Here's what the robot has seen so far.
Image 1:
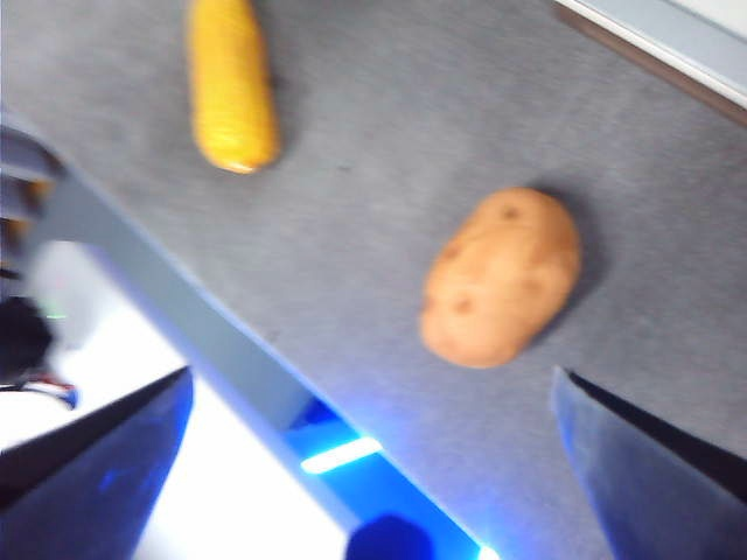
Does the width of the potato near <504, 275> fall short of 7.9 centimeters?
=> yes
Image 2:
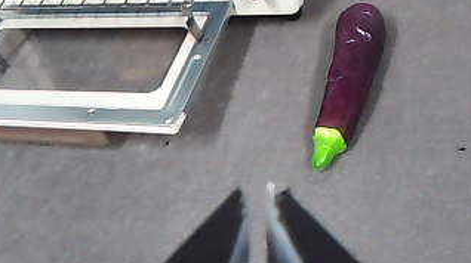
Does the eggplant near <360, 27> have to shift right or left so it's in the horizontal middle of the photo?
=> left
